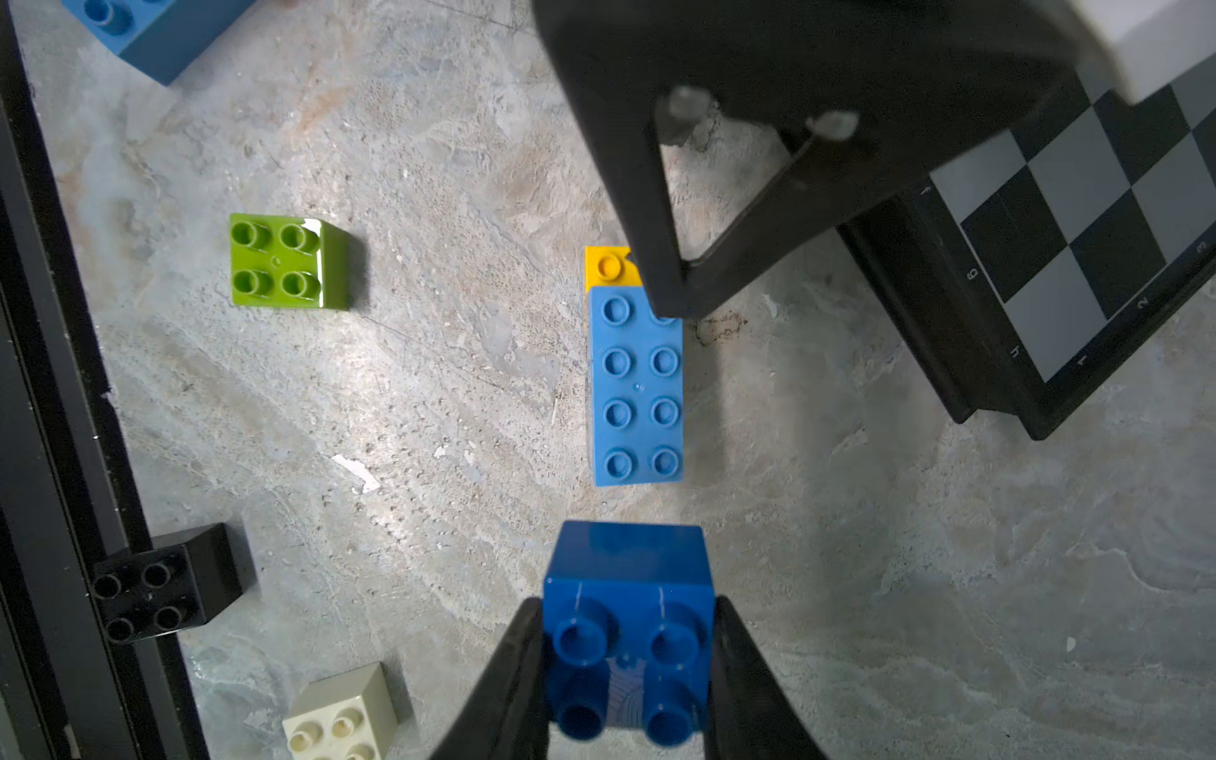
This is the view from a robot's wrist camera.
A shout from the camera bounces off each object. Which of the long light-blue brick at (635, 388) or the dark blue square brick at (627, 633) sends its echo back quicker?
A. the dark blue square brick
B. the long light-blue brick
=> A
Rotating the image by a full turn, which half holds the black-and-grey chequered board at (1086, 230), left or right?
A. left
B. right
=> B
